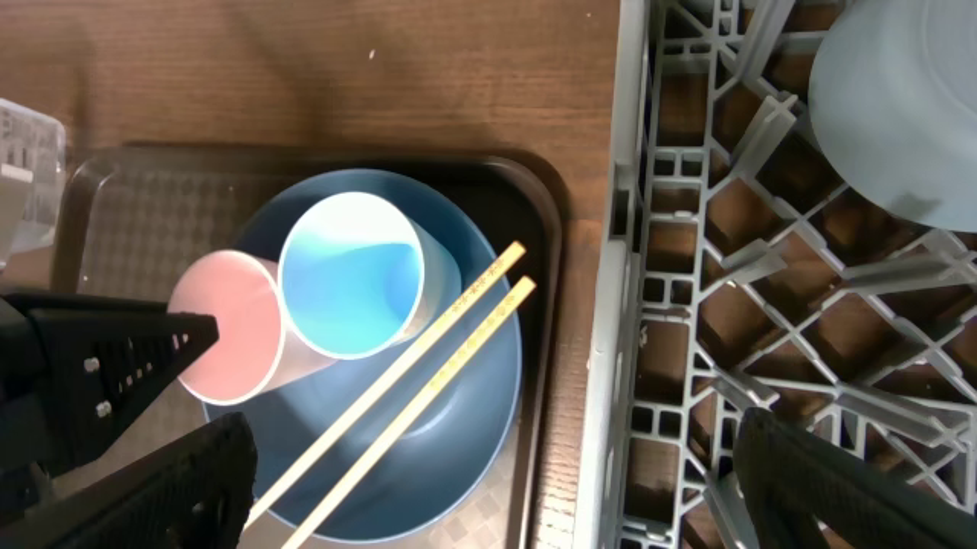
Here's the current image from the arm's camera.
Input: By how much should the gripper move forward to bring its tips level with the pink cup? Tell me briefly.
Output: Still 13.1 cm.
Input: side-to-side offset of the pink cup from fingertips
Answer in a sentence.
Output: It comes to 11.1 cm left.
